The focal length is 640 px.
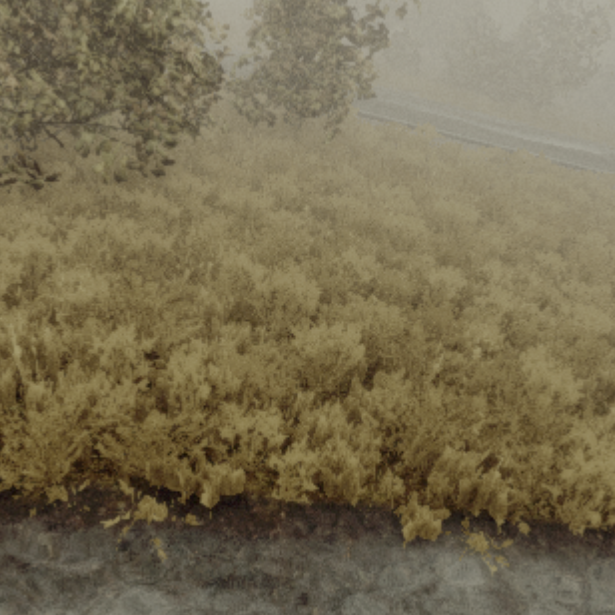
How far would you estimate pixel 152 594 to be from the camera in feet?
12.8

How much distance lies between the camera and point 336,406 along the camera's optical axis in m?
5.26

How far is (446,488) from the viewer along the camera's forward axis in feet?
15.2

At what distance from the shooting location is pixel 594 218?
12.9 meters

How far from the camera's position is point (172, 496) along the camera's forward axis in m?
4.51

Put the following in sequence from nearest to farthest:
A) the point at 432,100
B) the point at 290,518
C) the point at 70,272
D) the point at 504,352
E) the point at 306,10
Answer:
the point at 290,518 < the point at 70,272 < the point at 504,352 < the point at 306,10 < the point at 432,100

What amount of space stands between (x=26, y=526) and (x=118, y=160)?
6.03 metres

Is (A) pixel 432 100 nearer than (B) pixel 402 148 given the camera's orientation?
No

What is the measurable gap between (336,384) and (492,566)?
212 cm

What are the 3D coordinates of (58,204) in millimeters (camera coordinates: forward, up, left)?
(7669, 1164, 2724)

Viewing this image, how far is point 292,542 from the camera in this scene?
433 centimetres

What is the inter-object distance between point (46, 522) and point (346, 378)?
9.25ft

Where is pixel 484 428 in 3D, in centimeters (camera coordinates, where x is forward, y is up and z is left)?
(498, -97, -144)

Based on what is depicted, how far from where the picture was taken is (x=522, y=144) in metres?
19.6

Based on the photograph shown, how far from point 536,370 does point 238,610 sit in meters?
3.37

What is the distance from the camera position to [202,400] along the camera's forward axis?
196 inches

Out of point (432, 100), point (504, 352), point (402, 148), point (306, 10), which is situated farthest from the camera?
point (432, 100)

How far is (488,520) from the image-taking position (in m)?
4.76

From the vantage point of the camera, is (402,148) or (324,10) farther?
(402,148)

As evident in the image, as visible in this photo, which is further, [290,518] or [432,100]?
[432,100]

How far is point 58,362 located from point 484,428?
11.1 feet

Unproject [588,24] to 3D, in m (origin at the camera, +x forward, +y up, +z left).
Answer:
(26.22, 12.33, -12.29)
